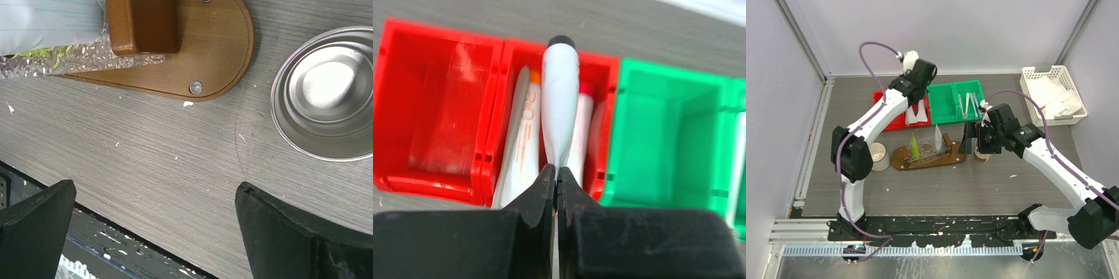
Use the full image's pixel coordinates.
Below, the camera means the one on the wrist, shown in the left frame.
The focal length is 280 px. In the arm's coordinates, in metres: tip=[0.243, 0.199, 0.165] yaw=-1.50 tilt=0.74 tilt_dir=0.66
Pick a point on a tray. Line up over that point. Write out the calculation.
Tray: at (185, 51)
Where the gripper would land: (223, 132)
Offset right in the image ≈ -0.032 m
Offset up in the image ≈ 0.075 m
Image right, in the arm's axes = (cos(yaw), sin(yaw)) = (cos(-1.50), sin(-1.50)) = (0.071, -0.997)
Image up, in the arm's axes = (-sin(yaw), cos(yaw)) = (0.997, 0.071)
Move = offset right × image right + offset up × image up = -0.032 × (0.071, -0.997) + 0.075 × (0.997, 0.071) = (0.073, 0.037) m
New position = tip + move = (0.243, 0.199) + (0.073, 0.037) = (0.316, 0.236) m
Length of the move = √(0.073² + 0.037²) = 0.082 m
Lined up already (within 0.02 m)? 0.082 ≥ 0.02, so no
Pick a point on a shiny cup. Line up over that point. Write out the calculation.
Shiny cup: at (349, 94)
Where the gripper would land: (223, 132)
Offset right in the image ≈ 0.102 m
Offset up in the image ≈ 0.042 m
Image right, in the arm's axes = (cos(yaw), sin(yaw)) = (cos(-1.50), sin(-1.50)) = (0.071, -0.997)
Image up, in the arm's axes = (-sin(yaw), cos(yaw)) = (0.997, 0.071)
Move = offset right × image right + offset up × image up = 0.102 × (0.071, -0.997) + 0.042 × (0.997, 0.071) = (0.049, -0.099) m
New position = tip + move = (0.243, 0.199) + (0.049, -0.099) = (0.292, 0.100) m
Length of the move = √(0.049² + (-0.099)²) = 0.110 m
Lined up already (within 0.02 m)? 0.110 ≥ 0.02, so no
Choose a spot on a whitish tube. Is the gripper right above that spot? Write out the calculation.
Whitish tube: at (16, 20)
Where the gripper would land: (223, 132)
Offset right in the image ≈ -0.075 m
Offset up in the image ≈ 0.085 m
Image right, in the arm's axes = (cos(yaw), sin(yaw)) = (cos(-1.50), sin(-1.50)) = (0.071, -0.997)
Image up, in the arm's axes = (-sin(yaw), cos(yaw)) = (0.997, 0.071)
Move = offset right × image right + offset up × image up = -0.075 × (0.071, -0.997) + 0.085 × (0.997, 0.071) = (0.079, 0.081) m
New position = tip + move = (0.243, 0.199) + (0.079, 0.081) = (0.322, 0.280) m
Length of the move = √(0.079² + 0.081²) = 0.113 m
Lined up (within 0.02 m)? 0.113 ≥ 0.02, so no
